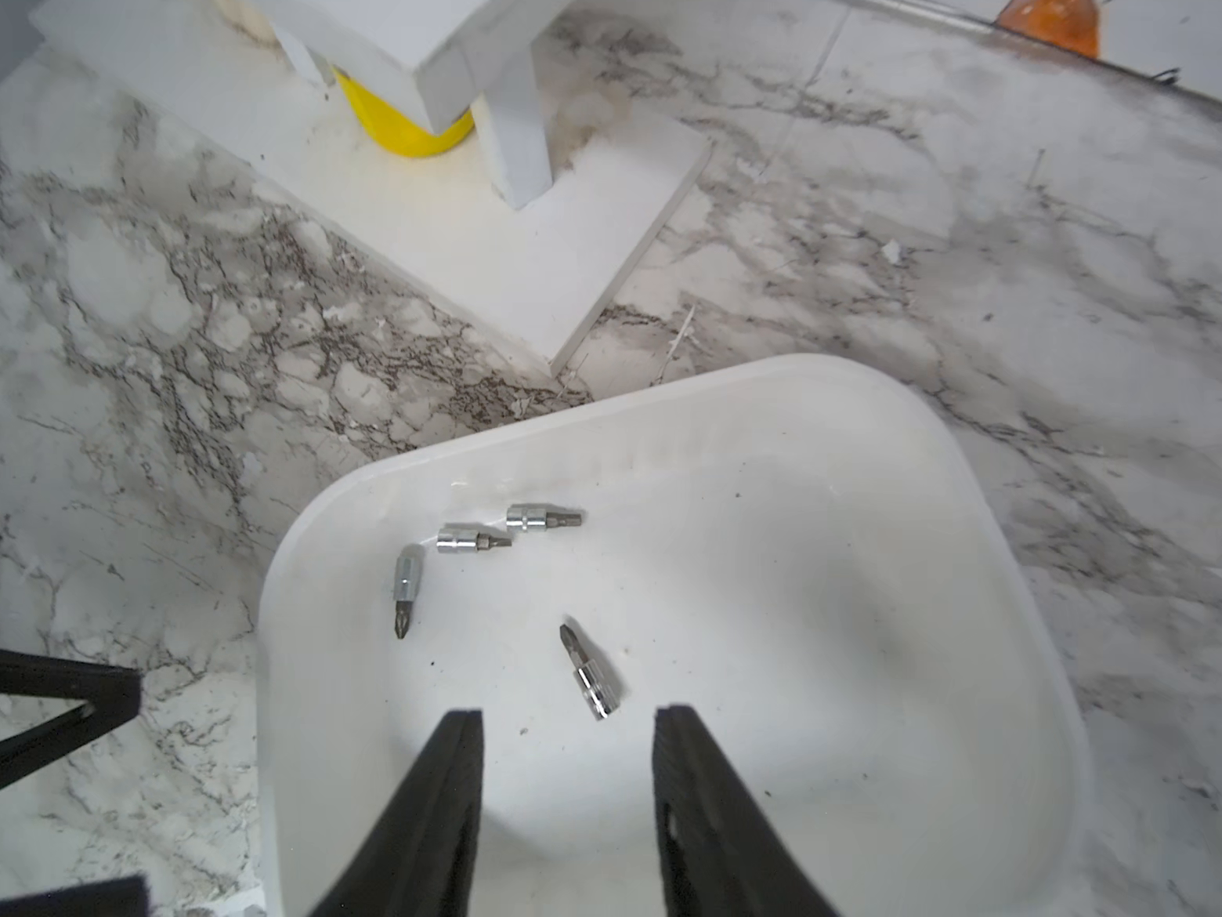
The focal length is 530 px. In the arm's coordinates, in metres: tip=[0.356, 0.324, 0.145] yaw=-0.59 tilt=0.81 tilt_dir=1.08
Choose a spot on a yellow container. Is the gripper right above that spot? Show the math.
Yellow container: pixel (397, 135)
Spot straight below the gripper: (587, 687)
Error right in the picture ≈ -0.097 m
Error up in the picture ≈ 0.253 m
Picture right, in the arm's axes = (cos(yaw), sin(yaw)) = (cos(-0.59), sin(-0.59)) = (0.831, -0.556)
Picture up, in the arm's axes = (-sin(yaw), cos(yaw)) = (0.556, 0.831)
Move = error right × picture right + error up × picture up = -0.097 × (0.831, -0.556) + 0.253 × (0.556, 0.831) = (0.060, 0.264) m
Target = tip + move = (0.356, 0.324) + (0.060, 0.264) = (0.416, 0.588) m
Distance to move = √(0.060² + 0.264²) = 0.271 m
Lined up (within 0.02 m)? 0.271 ≥ 0.02, so no
